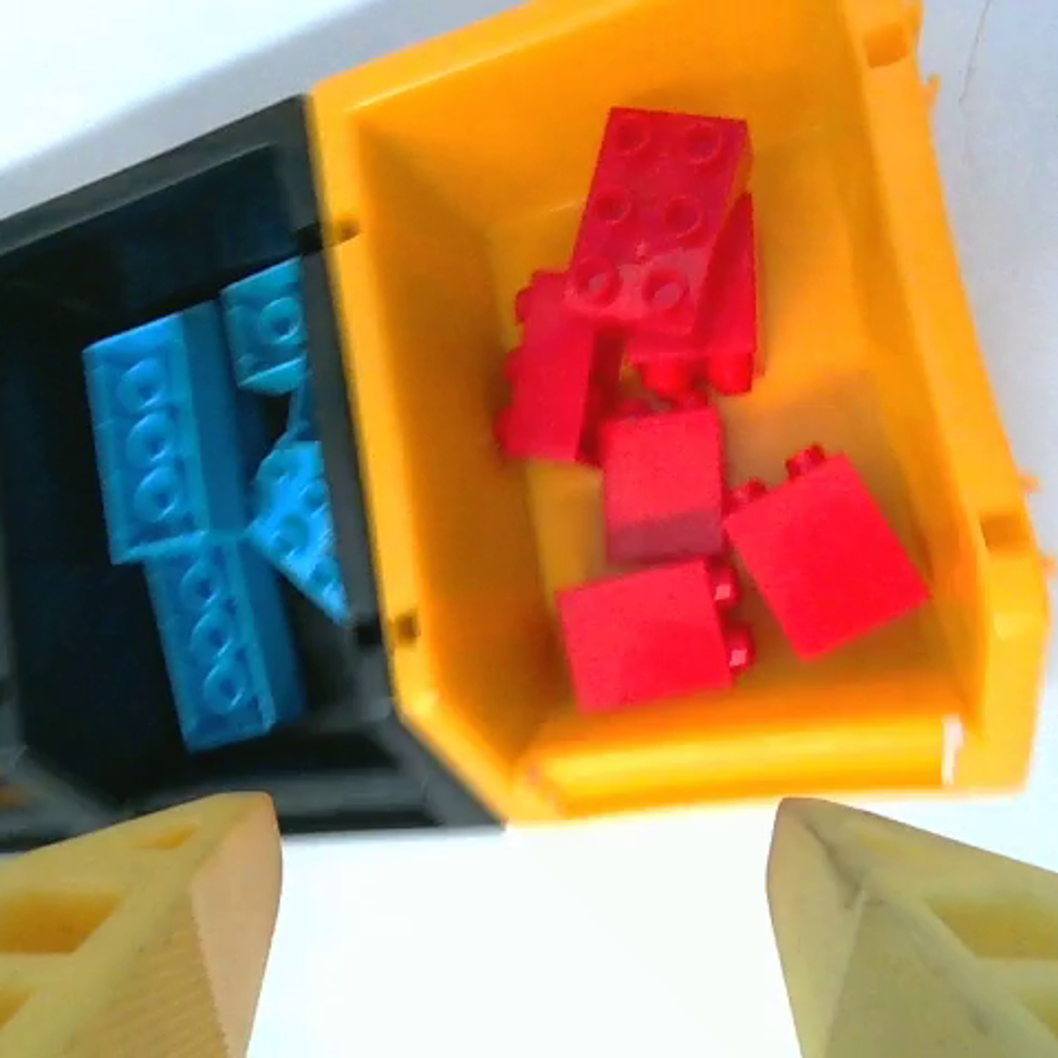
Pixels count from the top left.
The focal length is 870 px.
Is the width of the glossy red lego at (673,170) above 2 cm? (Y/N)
Y
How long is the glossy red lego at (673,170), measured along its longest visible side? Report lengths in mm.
approx. 48 mm
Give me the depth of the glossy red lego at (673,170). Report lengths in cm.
approx. 19.4 cm
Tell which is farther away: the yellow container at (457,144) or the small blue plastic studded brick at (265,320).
the small blue plastic studded brick
